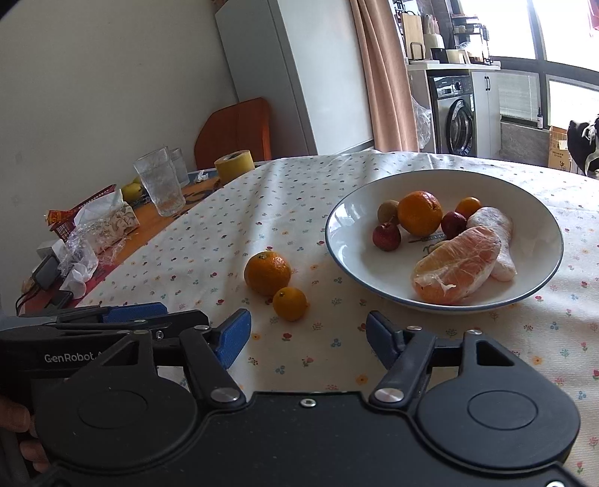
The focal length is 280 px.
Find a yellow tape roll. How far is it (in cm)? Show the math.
Position in the image: (235, 165)
Opposite edges: (217, 172), (252, 159)
Apparent size = √((252 − 217)² + (172 − 159)²) = 37 px
Physical size ≈ 7.7 cm
Distance = focal length × physical size ÷ apparent size = 280 × 7.7 ÷ 37 = 58.3 cm
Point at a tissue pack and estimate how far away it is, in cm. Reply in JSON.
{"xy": [105, 221], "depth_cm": 43.3}
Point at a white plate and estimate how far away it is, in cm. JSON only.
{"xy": [348, 221], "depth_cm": 25.6}
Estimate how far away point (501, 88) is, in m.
1.822
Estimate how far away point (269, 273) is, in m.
0.224
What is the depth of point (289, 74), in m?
0.883
